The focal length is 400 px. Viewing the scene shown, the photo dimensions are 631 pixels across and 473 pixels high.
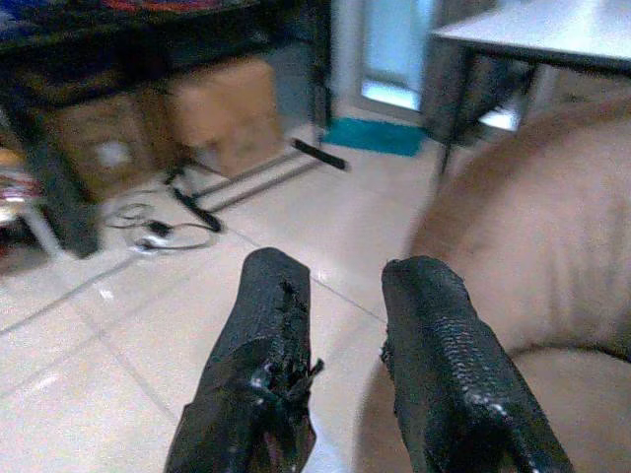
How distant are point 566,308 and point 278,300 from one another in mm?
617

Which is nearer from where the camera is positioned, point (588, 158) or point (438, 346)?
point (438, 346)

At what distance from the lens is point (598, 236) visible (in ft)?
1.705

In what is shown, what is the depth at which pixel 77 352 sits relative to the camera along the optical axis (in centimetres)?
107.8

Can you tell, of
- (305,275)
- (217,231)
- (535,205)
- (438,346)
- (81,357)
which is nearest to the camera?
(438,346)

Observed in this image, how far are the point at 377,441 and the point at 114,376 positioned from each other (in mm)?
765

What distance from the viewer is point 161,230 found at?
1.350m

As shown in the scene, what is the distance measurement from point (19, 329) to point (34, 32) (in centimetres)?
82.9

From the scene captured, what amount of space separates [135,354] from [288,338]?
1.141 meters

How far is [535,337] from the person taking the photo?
59.4cm

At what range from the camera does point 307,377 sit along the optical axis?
0.068m

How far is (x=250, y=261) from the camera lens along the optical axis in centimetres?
9.4

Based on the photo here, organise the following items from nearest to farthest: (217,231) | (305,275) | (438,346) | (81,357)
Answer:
1. (438,346)
2. (305,275)
3. (81,357)
4. (217,231)

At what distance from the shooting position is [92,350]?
1.078 m

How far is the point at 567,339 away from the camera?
0.601 metres

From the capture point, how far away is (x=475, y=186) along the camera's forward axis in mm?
513

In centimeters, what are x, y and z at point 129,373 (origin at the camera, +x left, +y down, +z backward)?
(47.3, 35.9, -101.7)

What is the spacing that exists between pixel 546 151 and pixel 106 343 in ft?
3.680

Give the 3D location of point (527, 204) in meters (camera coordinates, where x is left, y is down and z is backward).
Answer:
(-0.265, -0.035, -0.500)

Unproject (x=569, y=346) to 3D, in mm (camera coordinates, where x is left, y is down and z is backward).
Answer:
(-388, 174, -611)

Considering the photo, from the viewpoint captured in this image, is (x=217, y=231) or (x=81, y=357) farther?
(x=217, y=231)

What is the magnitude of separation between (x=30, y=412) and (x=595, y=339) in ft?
3.877

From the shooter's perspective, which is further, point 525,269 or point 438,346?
point 525,269
